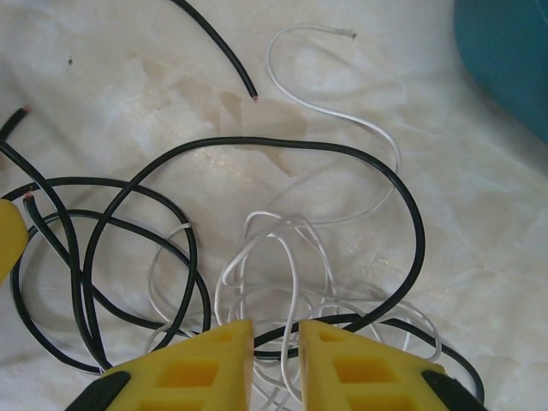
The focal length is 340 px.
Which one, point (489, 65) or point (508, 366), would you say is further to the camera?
point (508, 366)

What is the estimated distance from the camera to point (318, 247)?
149mm

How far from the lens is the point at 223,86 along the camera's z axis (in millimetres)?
144

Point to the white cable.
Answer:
(291,257)

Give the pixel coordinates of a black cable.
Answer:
(411,205)

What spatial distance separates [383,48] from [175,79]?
8.9cm

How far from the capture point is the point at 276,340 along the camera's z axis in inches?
5.83

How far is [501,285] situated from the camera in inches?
5.87

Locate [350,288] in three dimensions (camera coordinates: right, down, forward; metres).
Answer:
(0.034, 0.036, 0.151)

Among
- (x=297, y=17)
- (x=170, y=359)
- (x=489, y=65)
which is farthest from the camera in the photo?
(x=297, y=17)

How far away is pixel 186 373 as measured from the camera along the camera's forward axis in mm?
72

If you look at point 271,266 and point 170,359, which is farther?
point 271,266

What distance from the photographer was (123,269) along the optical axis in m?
0.152

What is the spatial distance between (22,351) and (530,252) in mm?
237

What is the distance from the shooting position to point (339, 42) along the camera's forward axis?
0.141 meters

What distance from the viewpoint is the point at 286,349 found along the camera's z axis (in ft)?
0.441

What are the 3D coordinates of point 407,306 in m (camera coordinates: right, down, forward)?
(0.059, 0.044, 0.150)

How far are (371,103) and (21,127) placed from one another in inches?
6.04

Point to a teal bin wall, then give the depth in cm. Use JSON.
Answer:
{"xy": [514, 60], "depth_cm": 10.4}

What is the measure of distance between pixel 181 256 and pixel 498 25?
0.466 ft
